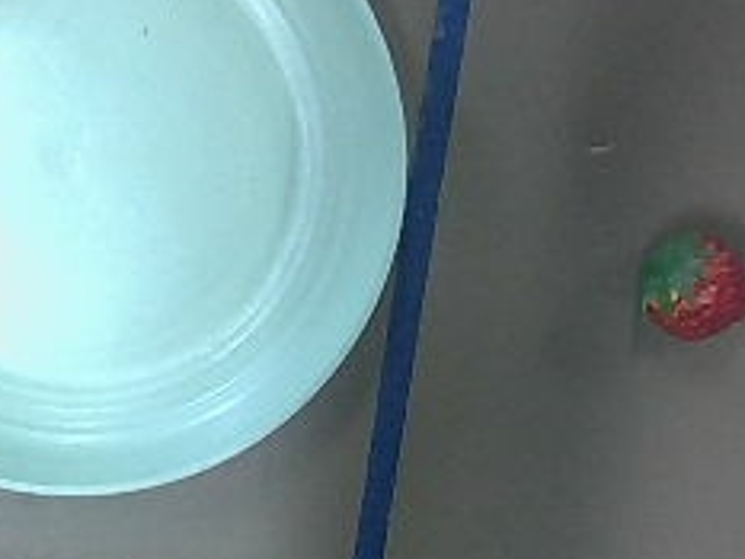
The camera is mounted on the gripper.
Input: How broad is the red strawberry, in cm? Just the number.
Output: 3.1
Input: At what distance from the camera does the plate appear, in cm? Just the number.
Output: 44.2
